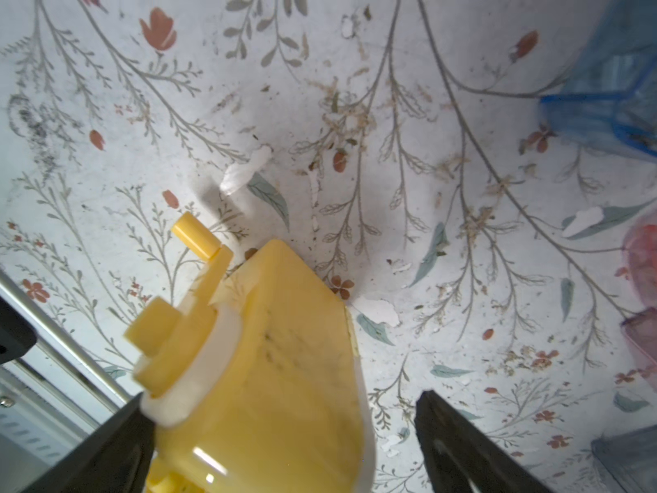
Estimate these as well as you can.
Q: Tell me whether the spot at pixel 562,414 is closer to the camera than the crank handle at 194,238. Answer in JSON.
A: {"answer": false}
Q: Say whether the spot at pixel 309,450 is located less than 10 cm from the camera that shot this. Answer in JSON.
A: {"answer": true}
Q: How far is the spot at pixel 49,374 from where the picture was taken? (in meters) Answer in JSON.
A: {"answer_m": 0.168}
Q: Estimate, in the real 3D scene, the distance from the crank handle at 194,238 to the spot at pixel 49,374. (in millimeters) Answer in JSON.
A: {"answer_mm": 178}
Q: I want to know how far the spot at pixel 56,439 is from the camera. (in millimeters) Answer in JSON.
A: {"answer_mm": 202}
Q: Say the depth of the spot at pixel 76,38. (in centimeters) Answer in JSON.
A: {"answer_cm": 8.7}
